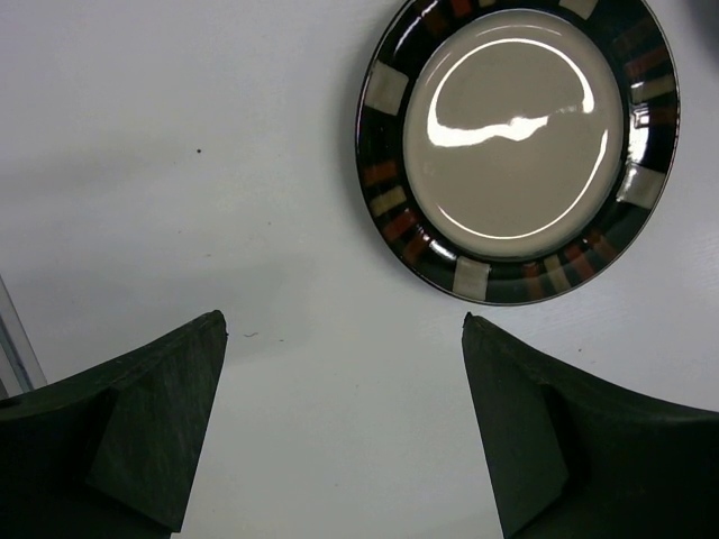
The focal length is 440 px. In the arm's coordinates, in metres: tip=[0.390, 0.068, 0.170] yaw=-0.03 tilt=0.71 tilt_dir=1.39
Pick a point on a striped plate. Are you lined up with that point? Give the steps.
Striped plate: at (517, 152)
Spot straight below the gripper: (323, 259)
Offset right in the picture ≈ 0.137 m
Offset up in the picture ≈ 0.072 m
Picture right, in the arm's axes = (cos(yaw), sin(yaw)) = (cos(-0.03), sin(-0.03)) = (1.000, -0.030)
Picture up, in the arm's axes = (-sin(yaw), cos(yaw)) = (0.030, 1.000)
Move = offset right · picture right + offset up · picture up = 0.137 · (1.000, -0.030) + 0.072 · (0.030, 1.000) = (0.139, 0.068) m
New position = tip + move = (0.390, 0.068) + (0.139, 0.068) = (0.529, 0.136) m
Length of the move = √(0.139² + 0.068²) = 0.155 m
Lined up (within 0.02 m)? 0.155 ≥ 0.02, so no
